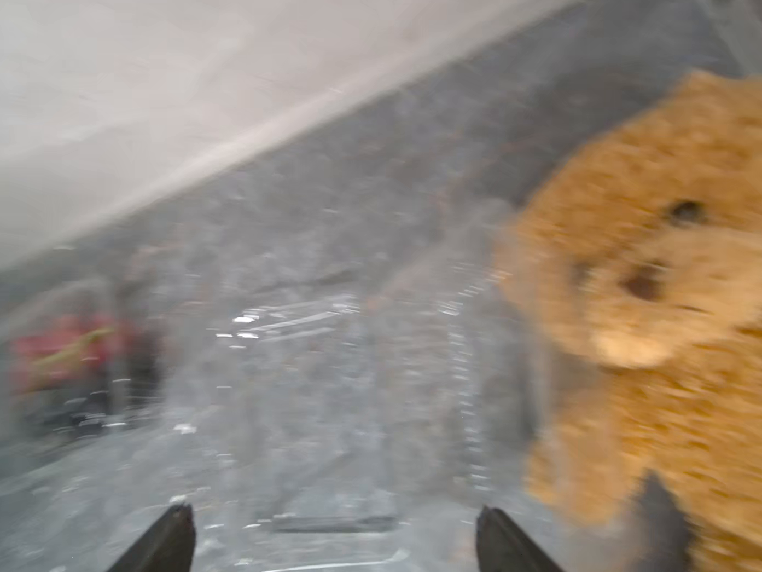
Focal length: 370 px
In the end effector frame, the vertical misalignment between the approach axis and the teddy bear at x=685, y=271 is 4 centimetres up.
In the left-right direction, the teddy bear is displaced from the claw by 14 centimetres right.
